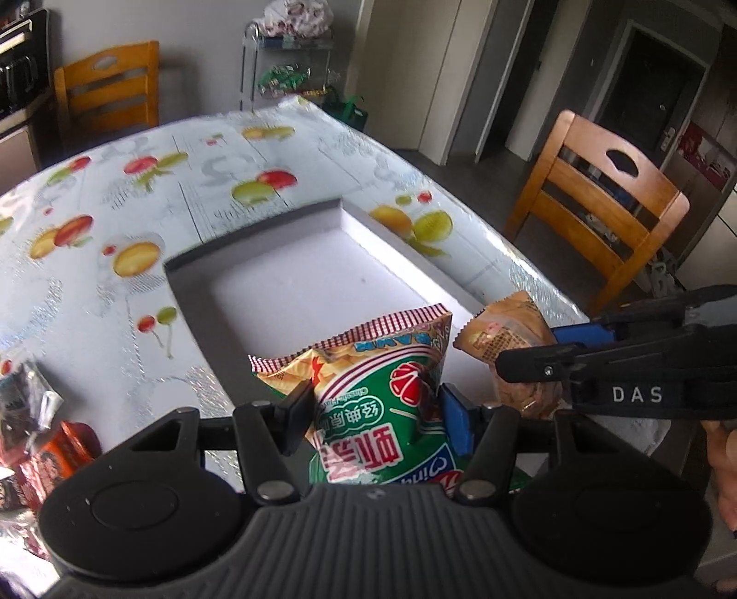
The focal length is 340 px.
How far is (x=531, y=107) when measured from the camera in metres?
2.60

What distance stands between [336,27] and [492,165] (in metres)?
1.83

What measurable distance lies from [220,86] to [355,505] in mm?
1588

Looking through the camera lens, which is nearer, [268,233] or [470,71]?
[268,233]

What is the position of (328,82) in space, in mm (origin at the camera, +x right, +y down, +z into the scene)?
(-197, -968, 1231)

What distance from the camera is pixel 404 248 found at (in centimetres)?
30.2

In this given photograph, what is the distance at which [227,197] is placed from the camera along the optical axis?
37.2 cm

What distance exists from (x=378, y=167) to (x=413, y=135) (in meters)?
2.17

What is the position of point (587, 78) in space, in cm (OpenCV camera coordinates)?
(222.6, -238.3, 243.0)

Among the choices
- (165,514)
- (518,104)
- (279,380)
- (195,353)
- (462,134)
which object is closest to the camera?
(165,514)

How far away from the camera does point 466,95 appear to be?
1966 millimetres

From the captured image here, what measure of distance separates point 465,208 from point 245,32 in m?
1.31

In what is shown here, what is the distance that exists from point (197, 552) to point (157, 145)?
0.61 meters

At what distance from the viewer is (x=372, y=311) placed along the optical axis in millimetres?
295

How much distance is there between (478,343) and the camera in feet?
0.63

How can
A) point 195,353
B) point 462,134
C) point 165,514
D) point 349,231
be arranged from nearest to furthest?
point 165,514
point 195,353
point 349,231
point 462,134

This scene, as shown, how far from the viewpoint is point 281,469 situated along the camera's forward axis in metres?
0.07

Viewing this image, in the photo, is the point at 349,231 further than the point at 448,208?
No

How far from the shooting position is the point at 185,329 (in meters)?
0.25

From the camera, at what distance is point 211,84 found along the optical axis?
1.10 meters

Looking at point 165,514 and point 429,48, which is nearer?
point 165,514

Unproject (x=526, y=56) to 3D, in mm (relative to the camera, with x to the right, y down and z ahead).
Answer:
(1328, -2181, 2150)
